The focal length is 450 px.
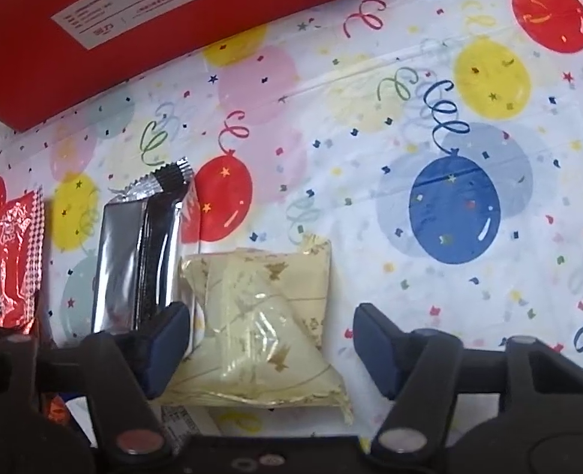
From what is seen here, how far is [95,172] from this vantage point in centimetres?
24.3

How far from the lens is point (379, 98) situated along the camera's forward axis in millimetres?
201

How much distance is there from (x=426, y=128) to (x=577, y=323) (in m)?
0.11

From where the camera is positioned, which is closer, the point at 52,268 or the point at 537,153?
the point at 537,153

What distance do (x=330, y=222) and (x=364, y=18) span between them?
0.11 metres

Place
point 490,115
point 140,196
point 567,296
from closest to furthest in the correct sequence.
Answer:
point 567,296 < point 490,115 < point 140,196

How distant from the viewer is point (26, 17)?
0.18m

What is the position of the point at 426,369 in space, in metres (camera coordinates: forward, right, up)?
(0.081, 0.026, -0.026)

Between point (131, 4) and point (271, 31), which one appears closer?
point (131, 4)

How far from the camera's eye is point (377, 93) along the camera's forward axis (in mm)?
201

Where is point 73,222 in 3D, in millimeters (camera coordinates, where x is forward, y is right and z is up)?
(238, -126, 7)

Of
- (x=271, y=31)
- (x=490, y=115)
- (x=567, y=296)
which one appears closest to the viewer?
(x=567, y=296)

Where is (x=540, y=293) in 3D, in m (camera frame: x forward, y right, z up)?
(0.156, 0.098, -0.024)

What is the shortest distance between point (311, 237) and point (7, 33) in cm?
19.7

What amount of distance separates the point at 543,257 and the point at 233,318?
0.400 ft

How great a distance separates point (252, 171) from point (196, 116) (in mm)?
51

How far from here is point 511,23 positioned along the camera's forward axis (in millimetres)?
189

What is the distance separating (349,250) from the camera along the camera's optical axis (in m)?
0.19

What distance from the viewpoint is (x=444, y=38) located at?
19.8cm

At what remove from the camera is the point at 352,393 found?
6.63 inches

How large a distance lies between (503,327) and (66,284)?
0.22m

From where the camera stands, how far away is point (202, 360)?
141mm

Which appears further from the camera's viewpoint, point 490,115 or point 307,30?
point 307,30
